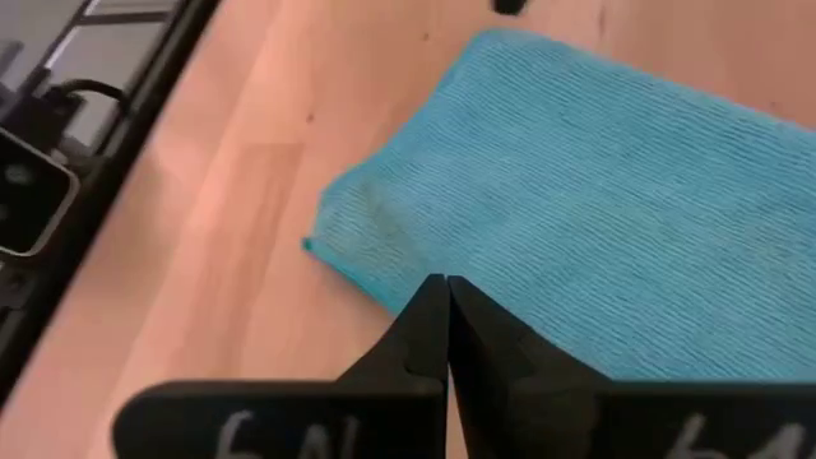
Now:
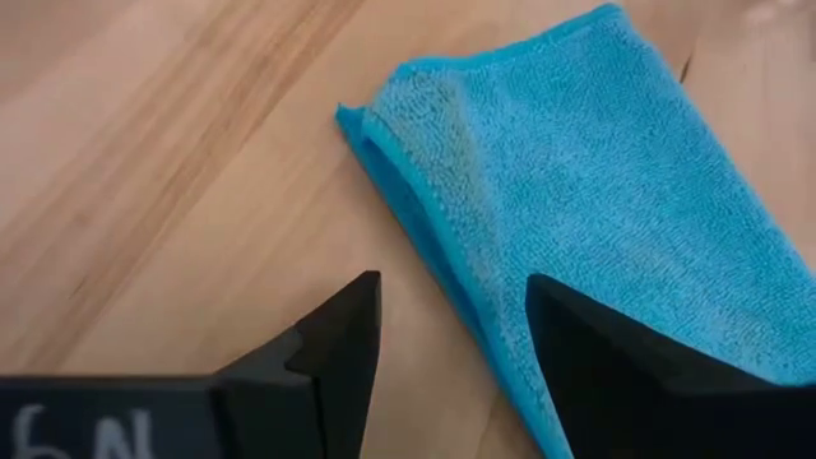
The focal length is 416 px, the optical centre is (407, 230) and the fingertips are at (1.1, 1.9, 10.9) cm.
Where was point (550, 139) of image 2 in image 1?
[473, 170]
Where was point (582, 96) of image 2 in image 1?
[486, 116]
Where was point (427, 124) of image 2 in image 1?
[350, 226]
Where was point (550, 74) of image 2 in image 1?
[450, 119]
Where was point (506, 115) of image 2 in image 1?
[427, 172]
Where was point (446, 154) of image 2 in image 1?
[369, 240]
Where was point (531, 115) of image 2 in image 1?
[448, 159]
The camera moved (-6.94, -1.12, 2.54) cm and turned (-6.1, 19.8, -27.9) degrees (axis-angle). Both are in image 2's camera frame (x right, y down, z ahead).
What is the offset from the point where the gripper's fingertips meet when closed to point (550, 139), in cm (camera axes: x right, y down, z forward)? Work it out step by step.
Match in image 1: (473, 170)
Lens distortion: small
With the camera's turn undone = (473, 170) rotated by (6.1, -19.8, 27.9) degrees = (365, 130)
Shift in x = 365 - 550 = -185 px
Pixels from centre = 365 - 407 = -42 px
Depth = (focal length * move right - pixels from centre * move ahead) / shift = (416 * (-6.94) - (-42) * 2.54) / (-185) = (-2887.04 - (-106.68)) / (-185) = -2780.36 / (-185) = 15.0 cm
Right of the camera = (x - centre x) * depth / focal length = (550 - 407) * 15.0 / 416 = 5.2 cm
Down from the camera = (y - centre y) * depth / focal length = (139 - 230) * 15.0 / 416 = -3.3 cm
From the fingertips = (right, down, depth) - fingertips = (5.2, -3.3, 15.0) - (1.1, 1.9, 10.9) = (4.1, -5.2, 4.1) cm
Between the fingers? no
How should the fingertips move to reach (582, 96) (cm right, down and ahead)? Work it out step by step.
Match in image 1: (486, 116)
Lens distortion: small
With the camera's turn undone = (486, 116) rotated by (6.1, -19.8, 27.9) degrees = (402, 89)
Shift in x = 402 - 582 = -180 px
Pixels from centre = 402 - 407 = -5 px
Depth = (focal length * move right - pixels from centre * move ahead) / shift = (416 * (-6.94) - (-5) * 2.54) / (-180) = (-2887.04 - (-12.7)) / (-180) = -2874.34 / (-180) = 16.0 cm
Right of the camera = (x - centre x) * depth / focal length = (582 - 407) * 16.0 / 416 = 6.7 cm
Down from the camera = (y - centre y) * depth / focal length = (96 - 230) * 16.0 / 416 = -5.2 cm
From the fingertips = (right, down, depth) - fingertips = (6.7, -5.2, 16.0) - (1.1, 1.9, 10.9) = (5.6, -7.1, 5.1) cm
Between the fingers? no
